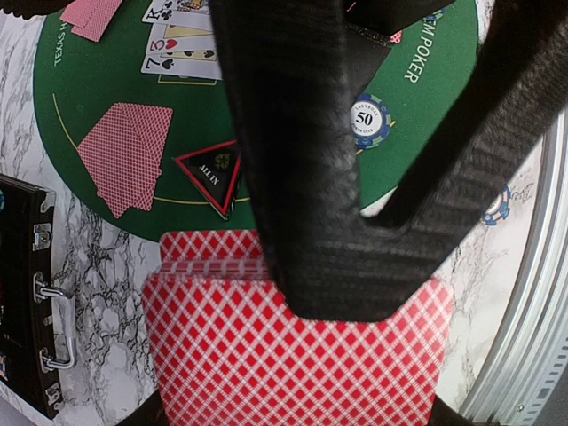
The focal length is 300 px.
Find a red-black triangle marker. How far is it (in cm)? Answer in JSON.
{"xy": [211, 168], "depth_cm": 21.6}
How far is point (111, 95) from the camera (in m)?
0.23
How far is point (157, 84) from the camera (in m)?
0.22
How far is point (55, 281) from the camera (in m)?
0.25
